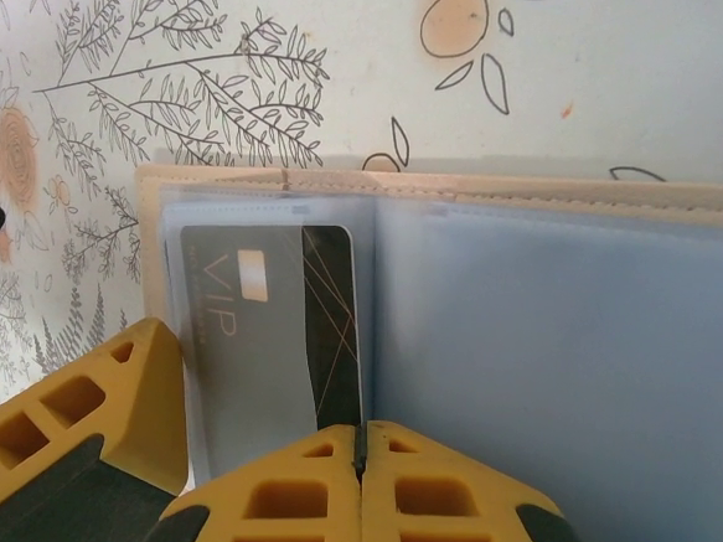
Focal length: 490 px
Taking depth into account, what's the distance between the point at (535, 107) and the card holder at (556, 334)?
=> approximately 0.037 m
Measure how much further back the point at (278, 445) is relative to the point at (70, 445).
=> approximately 0.022 m
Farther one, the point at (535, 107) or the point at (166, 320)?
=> the point at (166, 320)
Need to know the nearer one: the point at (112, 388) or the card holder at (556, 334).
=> the card holder at (556, 334)
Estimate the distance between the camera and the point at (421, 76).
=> approximately 0.089 m
